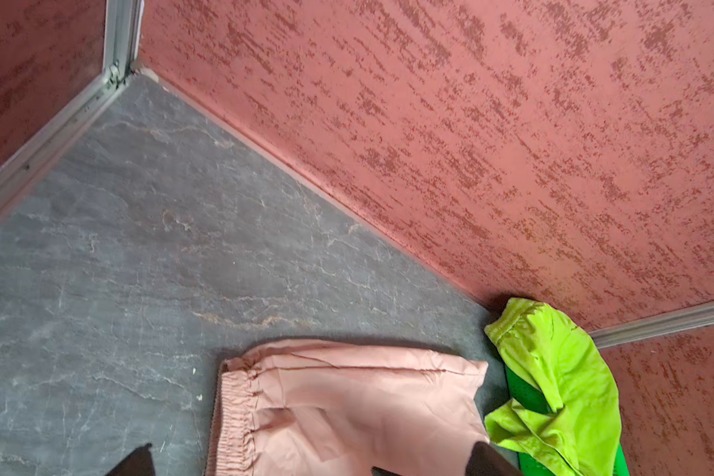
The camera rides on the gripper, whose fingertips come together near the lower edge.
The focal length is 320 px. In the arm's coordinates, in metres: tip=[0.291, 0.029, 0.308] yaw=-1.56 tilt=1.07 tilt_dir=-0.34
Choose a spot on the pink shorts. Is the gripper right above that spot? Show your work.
Pink shorts: at (325, 409)
Where the gripper would land: (148, 467)
Error right in the picture ≈ 0.198 m
Error up in the picture ≈ 0.062 m
Picture right, in the arm's axes = (cos(yaw), sin(yaw)) = (cos(-1.56), sin(-1.56)) = (0.011, -1.000)
Picture up, in the arm's axes = (-sin(yaw), cos(yaw)) = (1.000, 0.011)
Move = error right · picture right + error up · picture up = 0.198 · (0.011, -1.000) + 0.062 · (1.000, 0.011) = (0.064, -0.197) m
Goal = tip + move = (0.291, 0.029) + (0.064, -0.197) = (0.355, -0.168) m
Length of the move = √(0.064² + (-0.197)²) = 0.207 m
Lined up (within 0.02 m)? 0.207 ≥ 0.02, so no
